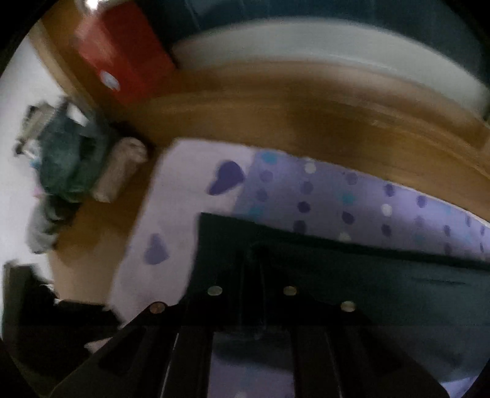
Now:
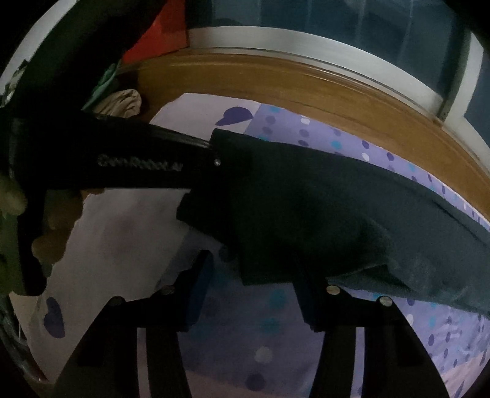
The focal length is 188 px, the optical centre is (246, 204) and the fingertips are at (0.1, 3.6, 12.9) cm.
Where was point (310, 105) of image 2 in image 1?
[316, 144]
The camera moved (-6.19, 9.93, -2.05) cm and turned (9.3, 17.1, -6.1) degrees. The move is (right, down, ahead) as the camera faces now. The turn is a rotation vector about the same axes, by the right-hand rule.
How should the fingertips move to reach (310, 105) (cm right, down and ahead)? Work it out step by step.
In image 1: (316, 144)
Lens distortion: too large to triangulate
Estimated depth ≈ 19.9 cm
Right of the camera ≈ 7.9 cm
Down from the camera ≈ -12.2 cm
From the fingertips = (right, down, depth) - fingertips = (7.9, -12.2, 19.9) - (0.1, 3.6, 12.9) = (7.8, -15.8, 7.0) cm
Is that point where the fingertips would close? no
